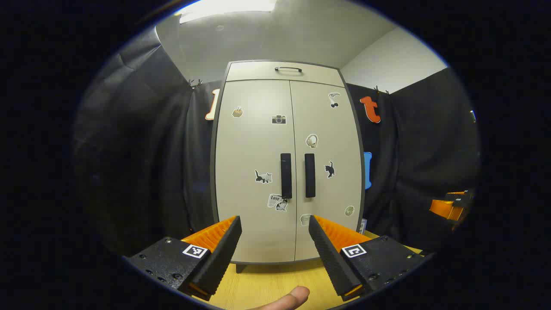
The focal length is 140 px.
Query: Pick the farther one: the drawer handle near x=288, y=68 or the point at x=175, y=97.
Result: the point at x=175, y=97
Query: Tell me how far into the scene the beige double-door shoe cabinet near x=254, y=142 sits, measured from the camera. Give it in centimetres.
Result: 40.5cm
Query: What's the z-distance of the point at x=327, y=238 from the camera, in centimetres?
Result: 8.9cm
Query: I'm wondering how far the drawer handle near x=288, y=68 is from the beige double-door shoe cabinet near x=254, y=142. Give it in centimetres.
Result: 38.4cm
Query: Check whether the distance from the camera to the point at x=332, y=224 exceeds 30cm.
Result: no
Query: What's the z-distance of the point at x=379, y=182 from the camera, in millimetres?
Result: 679mm
